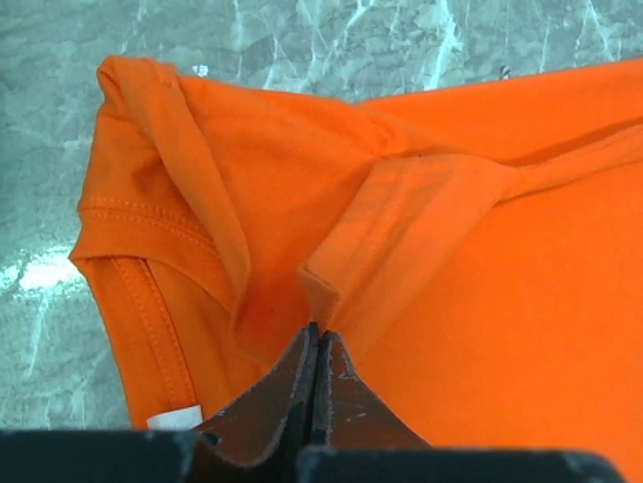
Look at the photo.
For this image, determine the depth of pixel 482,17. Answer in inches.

About 12.8 in from the camera.

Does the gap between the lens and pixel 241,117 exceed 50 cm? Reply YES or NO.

NO.

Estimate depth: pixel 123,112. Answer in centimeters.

Estimated at 24.7 cm.

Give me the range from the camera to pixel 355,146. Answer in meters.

0.281 m, roughly.

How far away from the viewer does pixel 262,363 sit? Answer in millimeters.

252 mm, roughly.

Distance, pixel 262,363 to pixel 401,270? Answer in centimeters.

My estimate is 8.1 cm.

